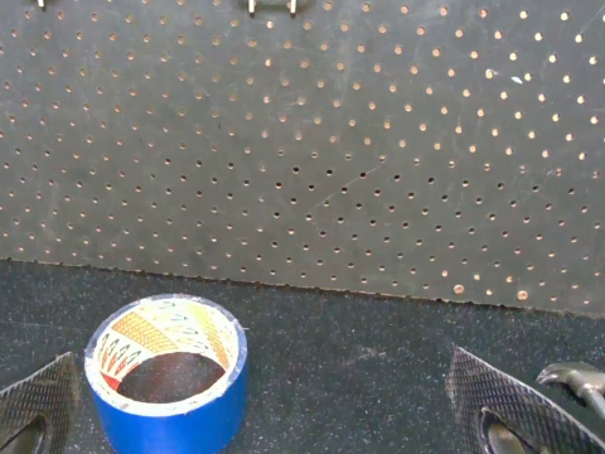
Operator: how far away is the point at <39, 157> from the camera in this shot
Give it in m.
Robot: I'd estimate 0.324 metres.
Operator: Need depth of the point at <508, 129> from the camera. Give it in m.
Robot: 0.303 metres or so.
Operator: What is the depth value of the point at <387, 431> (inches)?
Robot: 9.8 inches or so.
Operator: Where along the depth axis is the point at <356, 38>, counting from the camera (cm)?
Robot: 28.5 centimetres or so.
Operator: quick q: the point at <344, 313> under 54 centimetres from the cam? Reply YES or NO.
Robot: YES
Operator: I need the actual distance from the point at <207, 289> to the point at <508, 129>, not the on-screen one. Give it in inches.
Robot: Estimated: 10.2 inches.
